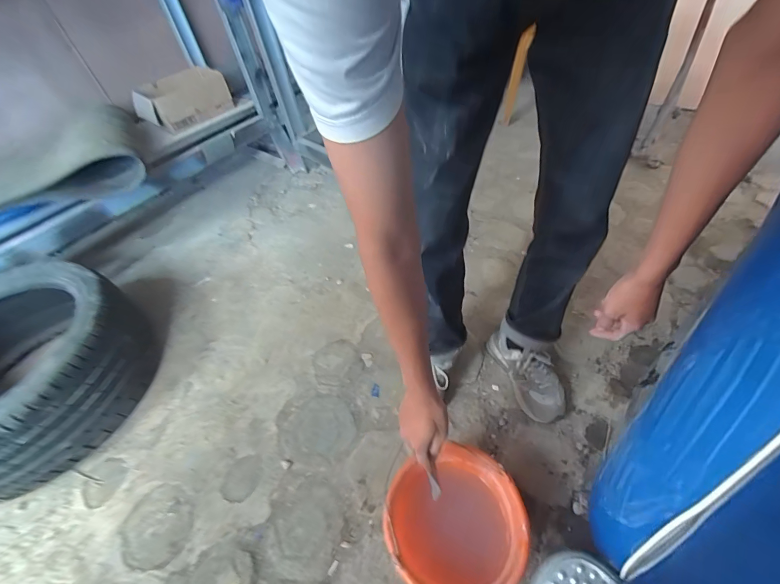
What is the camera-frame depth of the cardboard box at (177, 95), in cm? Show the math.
Edge pixels: (137, 116), (226, 82)
True span parallel to the image plane ≈ 38.9 cm
Span in pixels = √((226 − 137)² + (116 − 82)²) = 95 px
Focal length ≈ 350 px
Depth = focal length × true span ÷ span in pixels = 350 × 38.9 ÷ 95 = 143.3 cm
